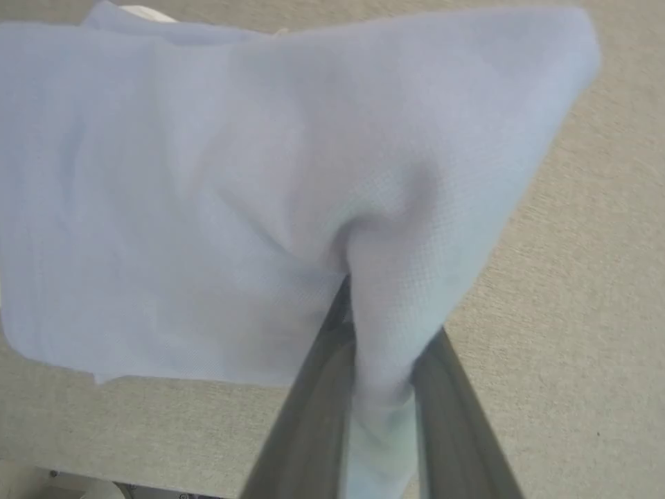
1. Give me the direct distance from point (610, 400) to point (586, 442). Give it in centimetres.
3.5
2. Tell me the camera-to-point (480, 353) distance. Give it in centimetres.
21.3
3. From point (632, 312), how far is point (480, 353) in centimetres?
12.4
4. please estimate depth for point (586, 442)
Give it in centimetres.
22.2
